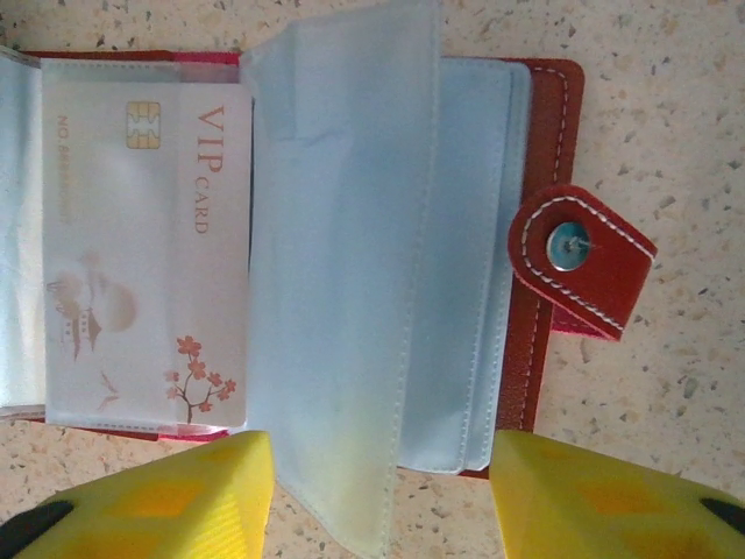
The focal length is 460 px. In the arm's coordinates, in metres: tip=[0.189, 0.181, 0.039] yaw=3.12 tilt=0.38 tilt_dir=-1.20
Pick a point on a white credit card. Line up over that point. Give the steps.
White credit card: pixel (148, 160)
Going straight down, the gripper lands at: (390, 421)
Gap right in the image ~ -0.060 m
Gap up in the image ~ 0.064 m
Image right, in the arm's axes = (cos(yaw), sin(yaw)) = (cos(3.12), sin(3.12)) = (-1.000, 0.022)
Image up, in the arm's axes = (-sin(yaw), cos(yaw)) = (-0.022, -1.000)
Move = gap right * image right + gap up * image up = -0.060 * (-1.000, 0.022) + 0.064 * (-0.022, -1.000) = (0.059, -0.065) m
New position = tip + move = (0.189, 0.181) + (0.059, -0.065) = (0.248, 0.116) m
Distance to move = sqrt(0.059**2 + (-0.065)**2) = 0.088 m
Already lined up (within 0.02 m)? 0.088 >= 0.02, so no
